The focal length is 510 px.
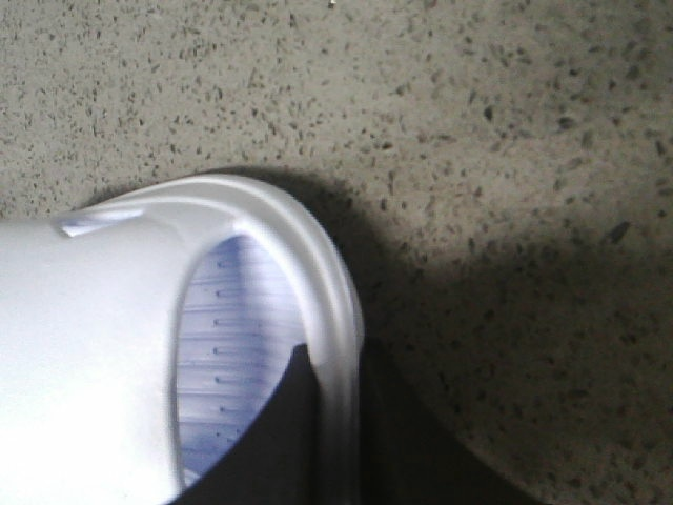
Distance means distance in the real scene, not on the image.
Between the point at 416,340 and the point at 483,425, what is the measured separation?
0.025 m

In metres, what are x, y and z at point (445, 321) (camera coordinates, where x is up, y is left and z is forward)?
(-0.020, -0.026, 0.127)

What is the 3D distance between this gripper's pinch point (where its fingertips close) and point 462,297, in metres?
0.035

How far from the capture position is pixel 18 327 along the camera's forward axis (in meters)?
0.165

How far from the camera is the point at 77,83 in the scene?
0.201m

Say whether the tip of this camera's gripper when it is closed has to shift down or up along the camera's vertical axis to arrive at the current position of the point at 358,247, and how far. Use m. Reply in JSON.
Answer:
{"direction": "up", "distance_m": 0.030}

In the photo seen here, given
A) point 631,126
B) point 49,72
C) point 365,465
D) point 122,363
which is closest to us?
point 365,465

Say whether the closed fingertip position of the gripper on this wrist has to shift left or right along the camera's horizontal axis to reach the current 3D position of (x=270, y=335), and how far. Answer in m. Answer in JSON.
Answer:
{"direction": "left", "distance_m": 0.020}

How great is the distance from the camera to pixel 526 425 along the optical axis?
0.118 m

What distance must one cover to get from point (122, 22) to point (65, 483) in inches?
6.02

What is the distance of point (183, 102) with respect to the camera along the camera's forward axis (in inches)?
6.74

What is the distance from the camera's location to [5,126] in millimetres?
230

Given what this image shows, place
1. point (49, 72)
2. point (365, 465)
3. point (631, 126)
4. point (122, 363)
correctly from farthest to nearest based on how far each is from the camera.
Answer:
point (49, 72) → point (122, 363) → point (631, 126) → point (365, 465)

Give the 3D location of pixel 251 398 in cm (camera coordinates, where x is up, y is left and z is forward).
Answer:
(-4.5, 2.6, 14.9)

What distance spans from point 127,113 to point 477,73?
12.7 cm

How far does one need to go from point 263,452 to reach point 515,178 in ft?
0.262

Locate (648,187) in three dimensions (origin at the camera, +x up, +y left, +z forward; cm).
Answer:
(1.1, -6.1, 10.3)

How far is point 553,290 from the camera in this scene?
0.113 meters

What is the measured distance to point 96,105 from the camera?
0.196m

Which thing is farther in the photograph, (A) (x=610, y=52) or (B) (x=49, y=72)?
(B) (x=49, y=72)

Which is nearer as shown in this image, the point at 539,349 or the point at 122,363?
the point at 539,349

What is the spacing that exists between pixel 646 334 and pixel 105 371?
0.132 m

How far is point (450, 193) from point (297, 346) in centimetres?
5.2

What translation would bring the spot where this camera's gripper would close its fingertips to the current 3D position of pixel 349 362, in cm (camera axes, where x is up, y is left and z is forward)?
(0.8, -0.1, -1.5)

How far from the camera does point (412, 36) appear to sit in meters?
0.128

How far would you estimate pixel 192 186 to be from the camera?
0.154 m

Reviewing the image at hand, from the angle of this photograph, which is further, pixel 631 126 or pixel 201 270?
pixel 201 270
